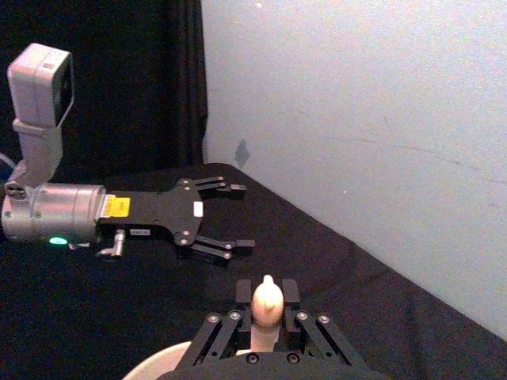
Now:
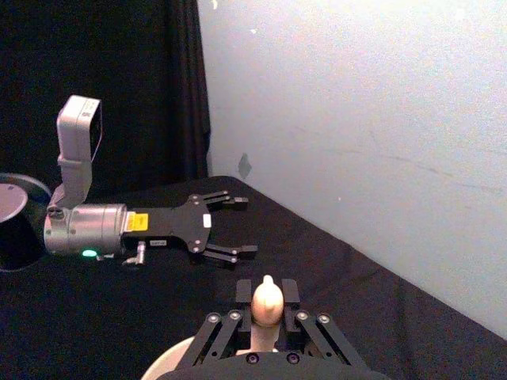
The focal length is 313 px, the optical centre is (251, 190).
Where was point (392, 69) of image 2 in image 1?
[415, 46]
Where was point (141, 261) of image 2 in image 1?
[118, 253]
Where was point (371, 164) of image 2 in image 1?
[383, 154]
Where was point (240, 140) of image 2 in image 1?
[238, 126]
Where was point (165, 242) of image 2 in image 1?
[148, 232]
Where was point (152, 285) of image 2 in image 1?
[135, 278]
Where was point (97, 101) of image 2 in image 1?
[66, 53]
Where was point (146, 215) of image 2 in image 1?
[127, 200]
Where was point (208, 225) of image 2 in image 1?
[199, 214]
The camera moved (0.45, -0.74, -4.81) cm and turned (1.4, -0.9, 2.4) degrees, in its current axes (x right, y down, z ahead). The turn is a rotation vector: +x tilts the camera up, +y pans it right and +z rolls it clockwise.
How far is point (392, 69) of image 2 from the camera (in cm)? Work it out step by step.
Match in image 1: (415, 46)
Lens distortion: small
Without the rotation = (415, 46) rotated by (-1.4, 0.9, -2.4) degrees = (413, 47)
Disparity in y = 47 - 69 = -22 px
Pixels from centre = 47 - 190 = -143 px
Depth = (focal length × move down - pixels from centre × move ahead) / disparity = (313 × (-0.74) - (-143) × (-4.81)) / (-22) = (-231.62 - 687.83) / (-22) = -919.45 / (-22) = 41.8 cm
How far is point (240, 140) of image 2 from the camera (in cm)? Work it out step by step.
Match in image 1: (238, 126)
Lens distortion: small
Without the rotation = (238, 126) rotated by (-1.4, 0.9, -2.4) degrees = (240, 134)
Disparity in y = 134 - 140 = -6 px, too small to triangulate
Depth ≈ 82.0 cm
